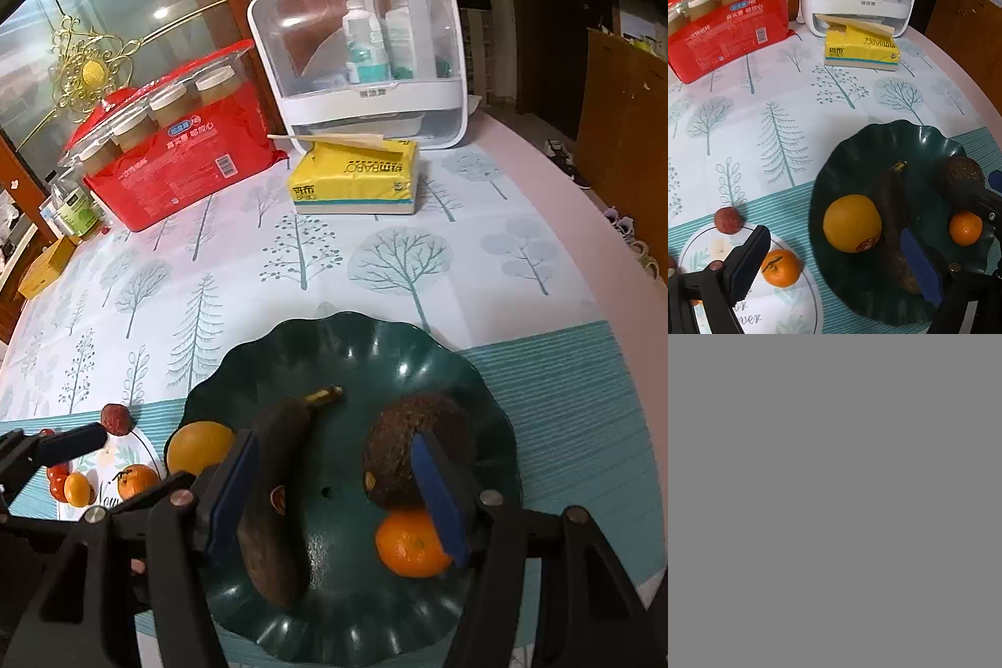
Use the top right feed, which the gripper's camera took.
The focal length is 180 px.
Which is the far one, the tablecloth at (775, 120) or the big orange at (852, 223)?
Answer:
tablecloth
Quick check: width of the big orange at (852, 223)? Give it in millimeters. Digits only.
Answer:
50
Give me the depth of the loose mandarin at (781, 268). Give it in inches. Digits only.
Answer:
5.7
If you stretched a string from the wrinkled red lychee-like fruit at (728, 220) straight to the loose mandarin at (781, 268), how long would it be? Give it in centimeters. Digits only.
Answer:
7.4
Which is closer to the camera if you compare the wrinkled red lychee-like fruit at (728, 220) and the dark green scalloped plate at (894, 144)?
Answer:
wrinkled red lychee-like fruit
